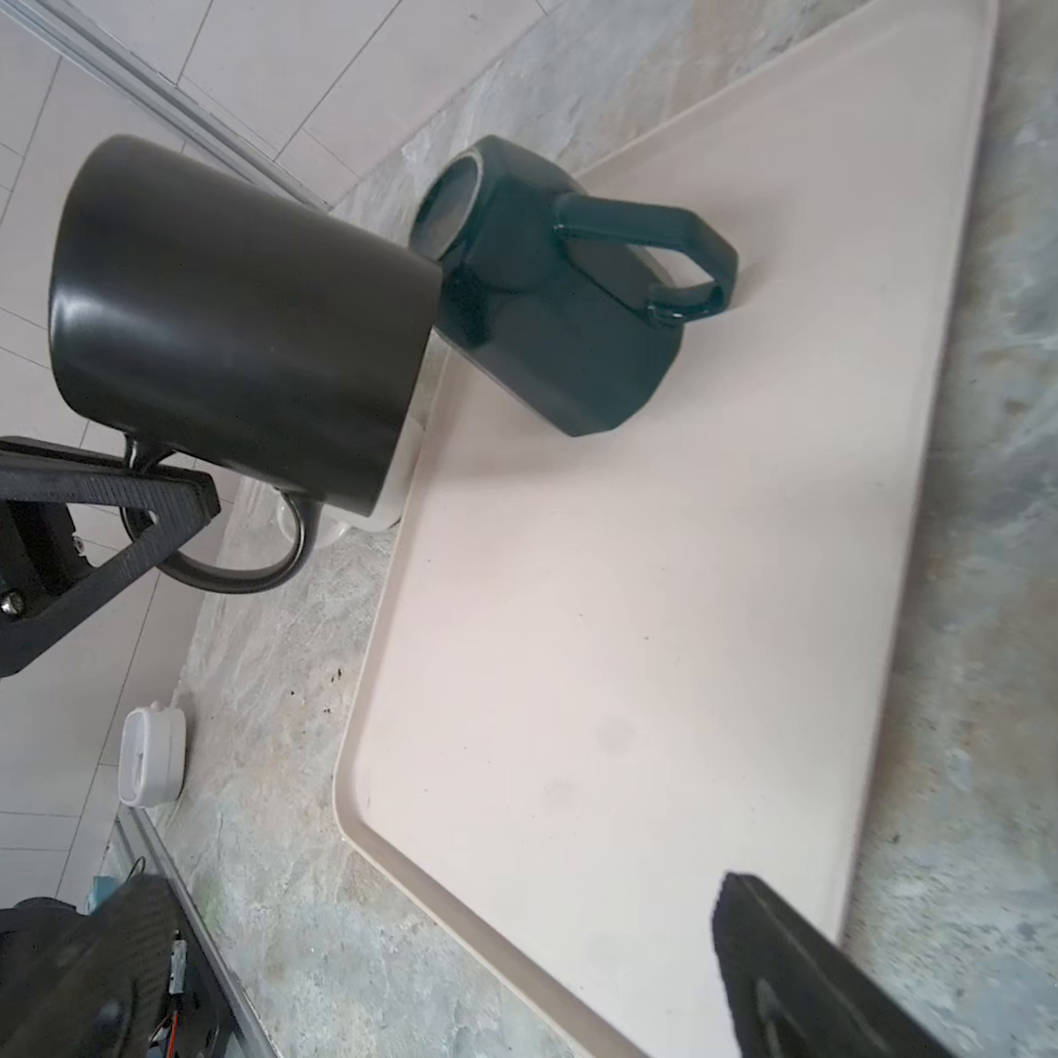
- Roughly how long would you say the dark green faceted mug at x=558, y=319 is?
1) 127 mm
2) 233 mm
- 1
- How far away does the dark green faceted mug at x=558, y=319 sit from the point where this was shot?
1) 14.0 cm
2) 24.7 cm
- 2
